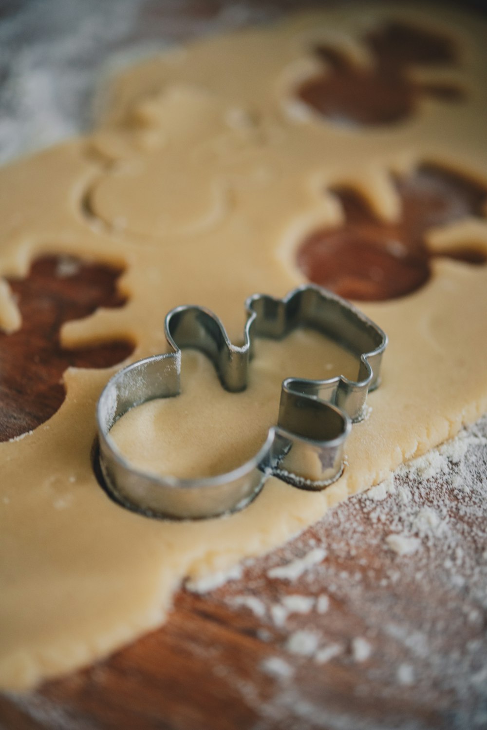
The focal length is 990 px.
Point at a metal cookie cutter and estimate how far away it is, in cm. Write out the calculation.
Pixel: (297, 407)
Endpoints: (105, 477), (383, 333)
Span in pixels = √((383 - 105)² + (477 - 333)²) = 313 px
Actual span ≈ 6.8 cm
Depth = focal length · actual span / span in pixels = 990 · 6.8 / 313 = 21.5 cm
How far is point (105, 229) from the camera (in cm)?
27.6
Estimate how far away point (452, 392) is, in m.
0.231
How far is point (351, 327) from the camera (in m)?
0.235
